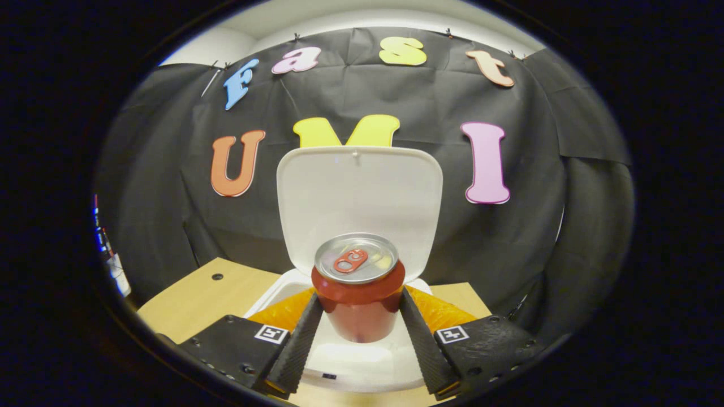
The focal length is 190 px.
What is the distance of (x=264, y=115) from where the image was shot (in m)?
0.54

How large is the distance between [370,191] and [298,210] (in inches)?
3.52

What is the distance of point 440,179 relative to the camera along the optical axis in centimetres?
17.9

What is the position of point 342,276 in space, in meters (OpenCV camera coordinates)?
(-0.013, 0.044, 0.098)

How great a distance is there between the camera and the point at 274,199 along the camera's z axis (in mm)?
580

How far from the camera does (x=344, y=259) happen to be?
109 mm

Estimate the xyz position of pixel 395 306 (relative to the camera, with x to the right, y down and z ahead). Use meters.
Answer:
(0.023, 0.080, 0.114)

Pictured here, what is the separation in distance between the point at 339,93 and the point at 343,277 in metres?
0.65

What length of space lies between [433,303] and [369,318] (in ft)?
0.15

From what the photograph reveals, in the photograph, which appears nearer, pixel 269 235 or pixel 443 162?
pixel 443 162

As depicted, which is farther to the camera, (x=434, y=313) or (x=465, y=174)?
(x=465, y=174)

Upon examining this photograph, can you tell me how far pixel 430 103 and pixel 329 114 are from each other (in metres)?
0.34

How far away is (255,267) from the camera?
64.5cm

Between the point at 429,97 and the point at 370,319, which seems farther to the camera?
the point at 429,97

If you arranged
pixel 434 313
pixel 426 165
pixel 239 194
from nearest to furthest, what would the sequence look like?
pixel 434 313 → pixel 426 165 → pixel 239 194

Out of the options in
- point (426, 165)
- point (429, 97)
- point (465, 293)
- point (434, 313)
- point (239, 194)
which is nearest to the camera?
point (434, 313)

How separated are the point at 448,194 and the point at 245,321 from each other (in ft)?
1.80

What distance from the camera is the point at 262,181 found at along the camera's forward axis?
57.5 centimetres

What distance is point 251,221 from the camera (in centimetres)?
59.9

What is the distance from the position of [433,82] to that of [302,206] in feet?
2.11

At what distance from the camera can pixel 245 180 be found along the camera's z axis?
57.9cm

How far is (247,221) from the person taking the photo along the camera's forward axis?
60.0 cm

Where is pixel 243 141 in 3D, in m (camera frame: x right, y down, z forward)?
(-0.490, -0.315, 0.561)
